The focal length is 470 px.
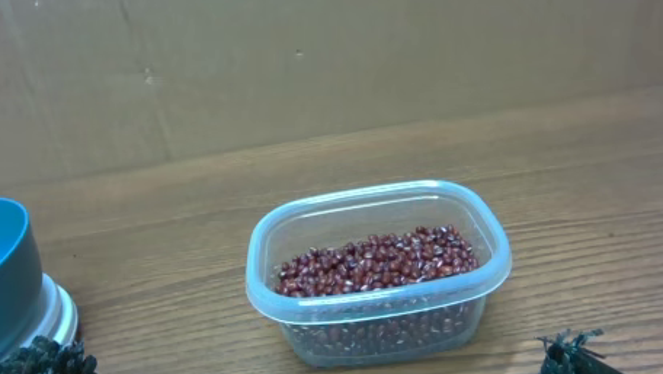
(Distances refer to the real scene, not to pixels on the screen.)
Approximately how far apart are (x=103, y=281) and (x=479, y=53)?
1.657 ft

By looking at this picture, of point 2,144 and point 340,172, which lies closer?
point 340,172

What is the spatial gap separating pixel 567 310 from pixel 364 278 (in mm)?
140

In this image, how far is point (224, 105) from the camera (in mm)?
610

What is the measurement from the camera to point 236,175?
57.0 centimetres

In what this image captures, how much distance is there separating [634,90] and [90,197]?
71.0 centimetres

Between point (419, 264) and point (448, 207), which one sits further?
point (448, 207)

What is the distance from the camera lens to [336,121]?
0.63 meters

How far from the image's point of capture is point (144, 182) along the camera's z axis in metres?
0.59

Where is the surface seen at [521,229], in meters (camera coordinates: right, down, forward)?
(0.160, 0.036, 0.404)

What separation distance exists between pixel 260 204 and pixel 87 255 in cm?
17.9

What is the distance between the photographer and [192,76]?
588mm

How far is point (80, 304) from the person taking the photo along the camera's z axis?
0.39 metres

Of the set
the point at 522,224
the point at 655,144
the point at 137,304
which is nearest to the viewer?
the point at 137,304

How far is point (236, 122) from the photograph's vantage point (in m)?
0.62

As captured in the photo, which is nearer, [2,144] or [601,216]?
[601,216]

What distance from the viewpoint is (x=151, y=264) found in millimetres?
431

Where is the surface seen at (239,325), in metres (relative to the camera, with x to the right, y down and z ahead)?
(-0.069, 0.103, 0.349)

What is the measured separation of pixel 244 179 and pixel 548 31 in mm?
421

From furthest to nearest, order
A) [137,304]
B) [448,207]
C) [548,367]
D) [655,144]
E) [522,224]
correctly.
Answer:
[655,144] → [522,224] → [137,304] → [448,207] → [548,367]

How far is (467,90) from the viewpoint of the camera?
62.9 centimetres

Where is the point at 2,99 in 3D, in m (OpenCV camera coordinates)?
(-0.420, -0.111, 0.581)

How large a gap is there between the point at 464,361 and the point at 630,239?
0.601 feet
